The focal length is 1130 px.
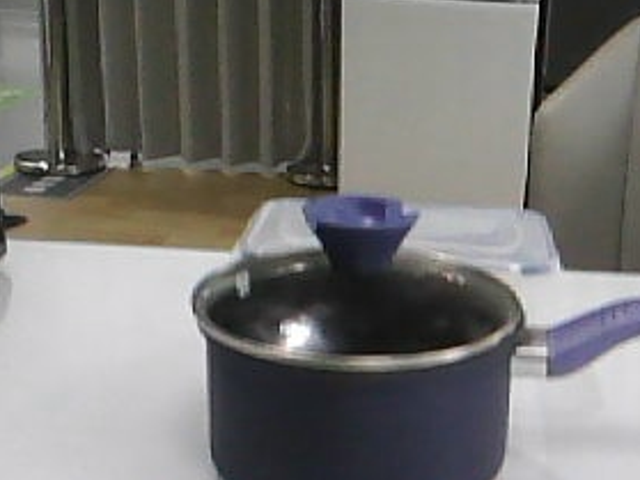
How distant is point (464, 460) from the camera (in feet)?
1.839

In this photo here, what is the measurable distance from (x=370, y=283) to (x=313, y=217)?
0.046 m

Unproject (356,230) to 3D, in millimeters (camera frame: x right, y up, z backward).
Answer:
(19, 5, -569)

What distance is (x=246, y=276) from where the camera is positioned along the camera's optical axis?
2.005 ft

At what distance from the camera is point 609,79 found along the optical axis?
62.06 inches

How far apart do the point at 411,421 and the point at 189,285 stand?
1.236ft

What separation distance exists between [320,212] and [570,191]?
41.95 inches

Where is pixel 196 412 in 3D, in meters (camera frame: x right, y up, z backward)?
(-0.073, -0.102, -0.676)

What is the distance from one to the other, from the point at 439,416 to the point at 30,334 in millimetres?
352

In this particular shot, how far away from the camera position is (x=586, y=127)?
1.574 metres

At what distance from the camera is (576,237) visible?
5.305 feet

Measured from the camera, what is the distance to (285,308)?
57.8 centimetres

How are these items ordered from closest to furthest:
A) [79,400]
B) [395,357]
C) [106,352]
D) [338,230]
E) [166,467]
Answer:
[395,357], [338,230], [166,467], [79,400], [106,352]

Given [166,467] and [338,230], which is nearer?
[338,230]

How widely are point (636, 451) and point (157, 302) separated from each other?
37.8 centimetres

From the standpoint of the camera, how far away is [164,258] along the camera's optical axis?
0.946m

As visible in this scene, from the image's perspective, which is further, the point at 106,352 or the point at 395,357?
the point at 106,352

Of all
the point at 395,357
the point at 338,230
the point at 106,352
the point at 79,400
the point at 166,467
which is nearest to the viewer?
the point at 395,357

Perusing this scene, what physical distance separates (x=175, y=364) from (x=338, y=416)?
23.2cm

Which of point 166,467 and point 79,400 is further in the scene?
point 79,400

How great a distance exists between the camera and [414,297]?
58.8cm

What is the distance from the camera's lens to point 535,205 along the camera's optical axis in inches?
62.96

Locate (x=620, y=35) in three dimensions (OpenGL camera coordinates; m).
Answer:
(0.428, 0.291, -1.594)
